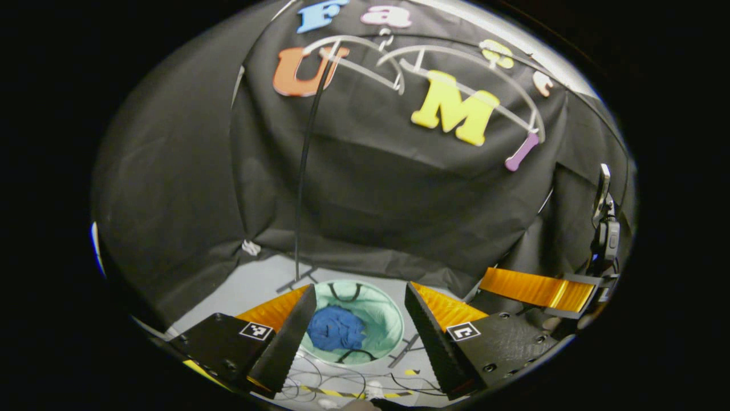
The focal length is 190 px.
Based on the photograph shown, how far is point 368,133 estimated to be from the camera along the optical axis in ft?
2.082

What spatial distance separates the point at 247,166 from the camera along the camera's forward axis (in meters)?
0.715

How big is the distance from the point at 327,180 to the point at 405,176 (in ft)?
1.093

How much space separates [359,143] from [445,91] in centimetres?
40.9

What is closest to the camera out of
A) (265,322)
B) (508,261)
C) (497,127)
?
(265,322)

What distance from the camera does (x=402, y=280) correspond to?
103.1 centimetres

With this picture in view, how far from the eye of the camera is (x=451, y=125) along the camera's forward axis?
56.4cm

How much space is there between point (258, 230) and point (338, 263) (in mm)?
509

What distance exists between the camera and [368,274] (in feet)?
3.400

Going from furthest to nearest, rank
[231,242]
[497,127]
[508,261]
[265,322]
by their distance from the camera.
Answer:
[231,242] > [508,261] > [497,127] > [265,322]

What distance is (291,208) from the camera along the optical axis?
2.836ft

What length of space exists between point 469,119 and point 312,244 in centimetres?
103.8

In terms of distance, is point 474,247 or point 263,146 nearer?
point 263,146

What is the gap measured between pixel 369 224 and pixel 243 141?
76.0 cm

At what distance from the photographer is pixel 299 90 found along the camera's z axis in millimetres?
526

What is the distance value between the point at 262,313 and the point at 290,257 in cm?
103.8

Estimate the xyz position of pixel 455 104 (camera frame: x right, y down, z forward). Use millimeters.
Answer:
(343, -438, 505)

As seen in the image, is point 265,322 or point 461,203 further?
point 461,203

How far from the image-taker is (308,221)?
0.910 meters

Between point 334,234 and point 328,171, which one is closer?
point 328,171

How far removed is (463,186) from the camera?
722mm

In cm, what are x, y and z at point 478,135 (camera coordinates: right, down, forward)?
(46.3, -33.4, 56.4)

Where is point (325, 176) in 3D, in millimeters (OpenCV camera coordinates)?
(-156, -155, 752)
